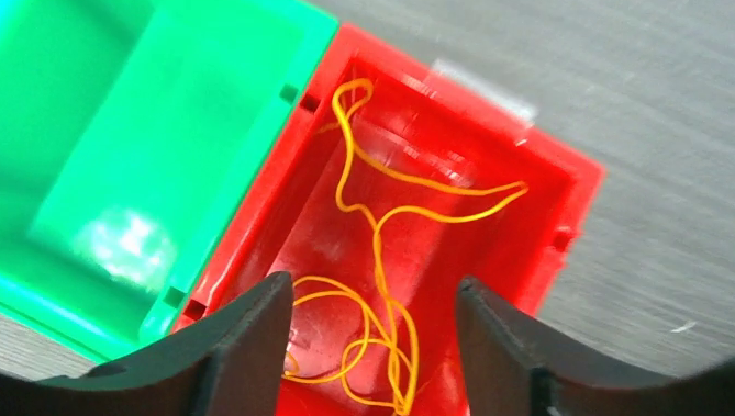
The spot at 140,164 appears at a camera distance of 256 millimetres.
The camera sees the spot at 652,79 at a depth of 271 millimetres.
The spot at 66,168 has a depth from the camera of 254 millimetres.
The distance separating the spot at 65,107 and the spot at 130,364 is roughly 204 millimetres.
